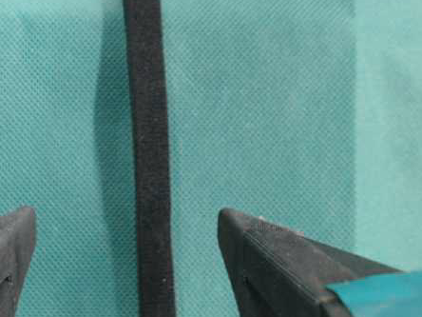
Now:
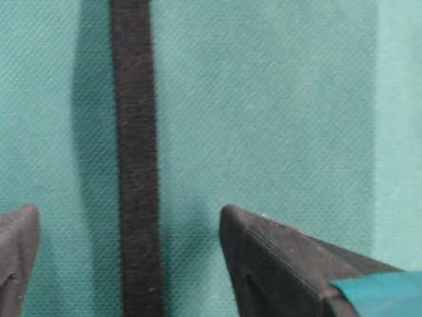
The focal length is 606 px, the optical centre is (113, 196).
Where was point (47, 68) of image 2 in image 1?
[74, 90]
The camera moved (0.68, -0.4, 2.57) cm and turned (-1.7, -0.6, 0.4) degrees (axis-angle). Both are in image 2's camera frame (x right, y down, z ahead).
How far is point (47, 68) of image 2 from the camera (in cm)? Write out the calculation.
Match in image 1: (74, 90)
Lens distortion: small
Corrected for the turn = (74, 90) rotated by (1.7, 0.6, -0.4) degrees = (79, 72)
Parallax in x = 79 − 47 = 32 px
Pixels from centre = 79 − 113 = -34 px
Depth = (focal length × move right − pixels from centre × move ahead) / parallax = (606 × 0.68 − (-34) × 2.57) / 32 = (412.08 − (-87.38)) / 32 = 499.46 / 32 = 15.6 cm
